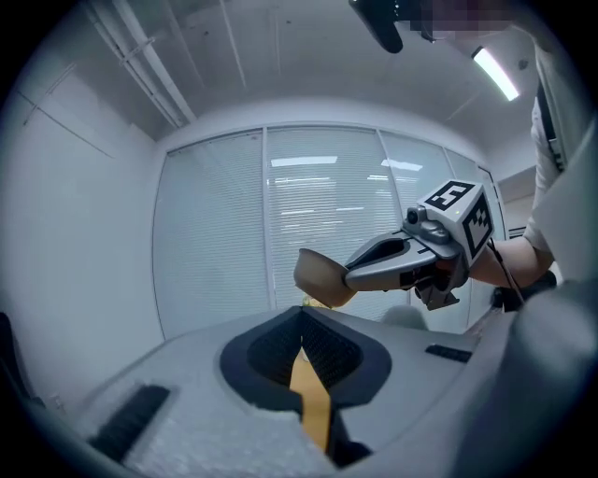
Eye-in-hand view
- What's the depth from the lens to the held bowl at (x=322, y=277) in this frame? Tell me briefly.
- About 6.7 inches.
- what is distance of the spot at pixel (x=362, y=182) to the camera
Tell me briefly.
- Around 40.0 inches.
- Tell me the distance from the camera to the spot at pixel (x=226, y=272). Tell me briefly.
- Roughly 36.5 inches from the viewpoint.
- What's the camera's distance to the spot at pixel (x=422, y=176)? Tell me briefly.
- Somewhere near 40.7 inches.
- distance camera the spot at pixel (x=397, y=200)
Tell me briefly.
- Somewhere near 39.6 inches.
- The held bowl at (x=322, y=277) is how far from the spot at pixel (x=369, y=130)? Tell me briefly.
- 61.0 inches or so.
